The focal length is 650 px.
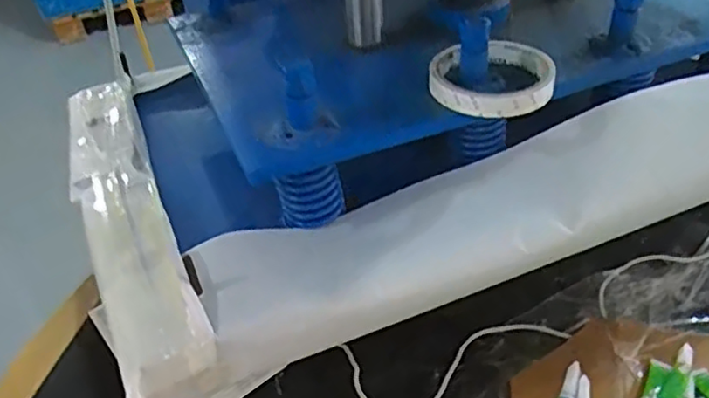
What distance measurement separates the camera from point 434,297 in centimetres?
45.4

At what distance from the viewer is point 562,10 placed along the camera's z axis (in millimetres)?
590

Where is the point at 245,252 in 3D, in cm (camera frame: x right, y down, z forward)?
(-7.4, 3.6, 44.0)

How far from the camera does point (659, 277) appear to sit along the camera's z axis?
2.058 ft

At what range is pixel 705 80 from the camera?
0.519 m

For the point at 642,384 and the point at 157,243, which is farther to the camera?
the point at 642,384

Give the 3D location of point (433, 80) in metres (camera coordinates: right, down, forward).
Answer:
(0.058, -0.087, 0.474)

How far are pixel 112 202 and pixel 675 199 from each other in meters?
0.450

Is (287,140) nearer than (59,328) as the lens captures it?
Yes

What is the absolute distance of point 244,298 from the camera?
423mm

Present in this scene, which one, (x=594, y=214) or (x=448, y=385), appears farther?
(x=448, y=385)

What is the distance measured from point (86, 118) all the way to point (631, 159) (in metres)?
0.484

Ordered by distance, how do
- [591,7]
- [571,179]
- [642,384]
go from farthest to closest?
[591,7]
[642,384]
[571,179]

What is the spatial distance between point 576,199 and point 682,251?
256mm

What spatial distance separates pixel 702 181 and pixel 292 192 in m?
0.333

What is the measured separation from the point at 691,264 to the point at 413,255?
1.137 feet

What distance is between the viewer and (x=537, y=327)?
0.591 metres

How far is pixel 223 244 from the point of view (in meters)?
0.446

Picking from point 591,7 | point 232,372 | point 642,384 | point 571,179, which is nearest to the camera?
point 232,372

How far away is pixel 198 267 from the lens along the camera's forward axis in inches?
17.14

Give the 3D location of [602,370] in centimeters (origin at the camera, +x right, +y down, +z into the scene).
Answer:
(20.5, 14.2, 53.6)

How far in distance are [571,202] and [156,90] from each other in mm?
413

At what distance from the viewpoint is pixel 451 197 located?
474 millimetres
